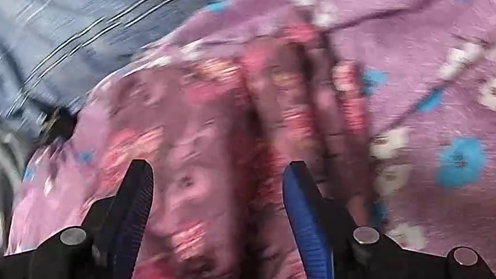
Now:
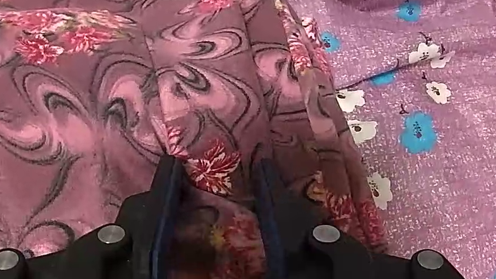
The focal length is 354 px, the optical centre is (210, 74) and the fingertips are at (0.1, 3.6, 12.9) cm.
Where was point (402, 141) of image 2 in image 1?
[439, 180]
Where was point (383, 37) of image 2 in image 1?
[431, 44]
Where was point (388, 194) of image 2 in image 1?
[419, 242]
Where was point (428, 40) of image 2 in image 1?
[459, 41]
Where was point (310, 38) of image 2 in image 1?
[341, 91]
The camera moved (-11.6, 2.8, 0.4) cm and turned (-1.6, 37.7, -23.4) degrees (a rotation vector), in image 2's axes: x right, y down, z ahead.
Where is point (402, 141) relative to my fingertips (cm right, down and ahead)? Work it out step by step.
Match in image 1: (439, 180)
Lens distortion: noticeable, but triangulation still works here
Corrected for the turn = (439, 180) rotated by (1.6, -37.7, 23.4) degrees = (136, 183)
Shift in x = 136 - 402 = -266 px
Pixels from centre = 136 - 210 = -74 px
Depth = (focal length × move right - pixels from centre × move ahead) / shift = (354 × (-11.6) - (-74) × 0.4) / (-266) = (-4106.4 - (-29.6)) / (-266) = -4076.8 / (-266) = 15.3 cm
Right of the camera ≈ 9.4 cm
Down from the camera ≈ 3.3 cm
Offset = (right, down, depth) - fingertips = (9.4, 3.3, 15.3) - (0.1, 3.6, 12.9) = (9.3, -0.3, 2.4) cm
Would the fingertips close on that exact spot? no
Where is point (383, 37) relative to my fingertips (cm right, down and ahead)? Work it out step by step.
Match in image 1: (431, 44)
Lens distortion: noticeable, but triangulation still works here
Corrected for the turn = (431, 44) rotated by (1.6, -37.7, 23.4) degrees = (177, 72)
Shift in x = 177 - 383 = -206 px
Pixels from centre = 177 - 210 = -33 px
Depth = (focal length × move right - pixels from centre × move ahead) / shift = (354 × (-11.6) - (-33) × 0.4) / (-206) = (-4106.4 - (-13.2)) / (-206) = -4093.2 / (-206) = 19.9 cm
Right of the camera ≈ 10.7 cm
Down from the camera ≈ -2.3 cm
Offset = (right, down, depth) - fingertips = (10.7, -2.3, 19.9) - (0.1, 3.6, 12.9) = (10.6, -5.9, 7.0) cm
Would the fingertips close on that exact spot? no
